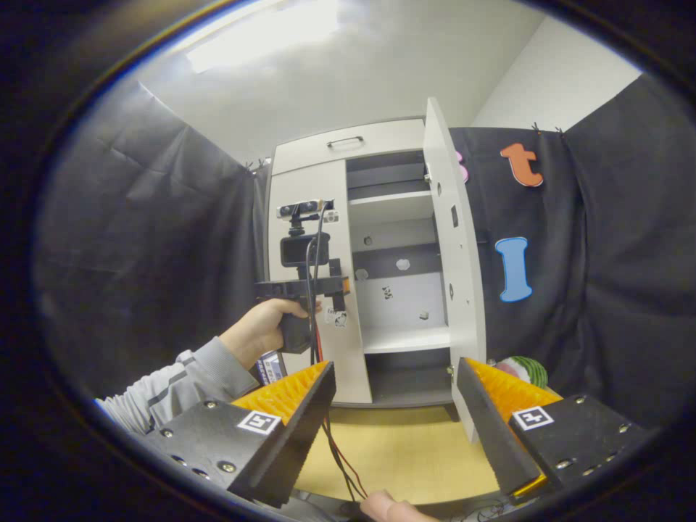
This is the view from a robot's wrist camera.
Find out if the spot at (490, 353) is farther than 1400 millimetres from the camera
No
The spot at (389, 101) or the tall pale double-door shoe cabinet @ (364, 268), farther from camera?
The spot at (389, 101)
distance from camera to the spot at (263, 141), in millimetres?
2154 millimetres
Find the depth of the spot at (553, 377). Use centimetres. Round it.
71 centimetres
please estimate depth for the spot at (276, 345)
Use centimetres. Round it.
29 centimetres
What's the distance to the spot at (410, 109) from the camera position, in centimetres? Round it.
185 centimetres
